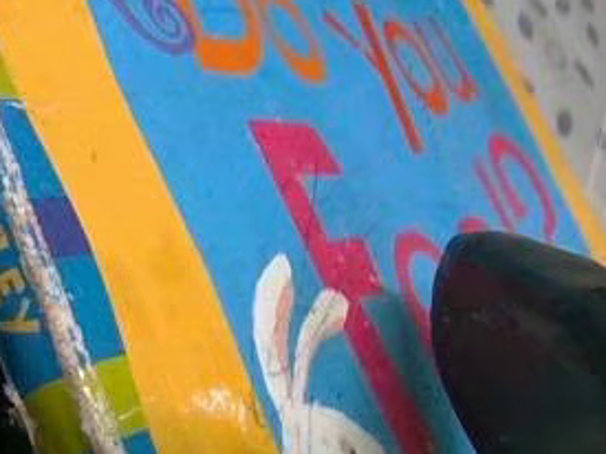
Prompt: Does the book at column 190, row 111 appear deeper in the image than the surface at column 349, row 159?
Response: No.

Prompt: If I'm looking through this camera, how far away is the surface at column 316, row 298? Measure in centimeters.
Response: 10.7 cm.

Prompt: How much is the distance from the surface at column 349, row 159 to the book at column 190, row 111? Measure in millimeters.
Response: 32 mm.

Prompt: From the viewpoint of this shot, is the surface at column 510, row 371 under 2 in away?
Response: No.

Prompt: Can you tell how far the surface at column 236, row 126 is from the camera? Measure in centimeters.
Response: 10.9 cm.

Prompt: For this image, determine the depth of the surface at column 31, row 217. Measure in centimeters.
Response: 6.9 cm.

